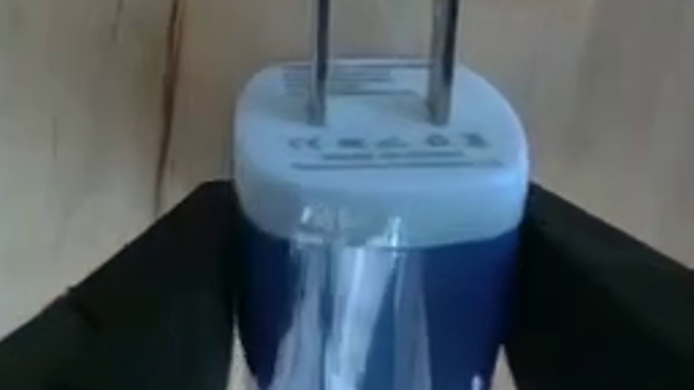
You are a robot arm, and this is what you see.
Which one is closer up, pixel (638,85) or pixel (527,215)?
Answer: pixel (527,215)
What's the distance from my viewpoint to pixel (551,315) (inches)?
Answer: 3.5in
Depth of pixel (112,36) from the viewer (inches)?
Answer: 4.1in
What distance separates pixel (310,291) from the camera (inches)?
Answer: 3.8in
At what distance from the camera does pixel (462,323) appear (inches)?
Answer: 3.9in
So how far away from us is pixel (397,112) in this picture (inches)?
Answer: 4.0in
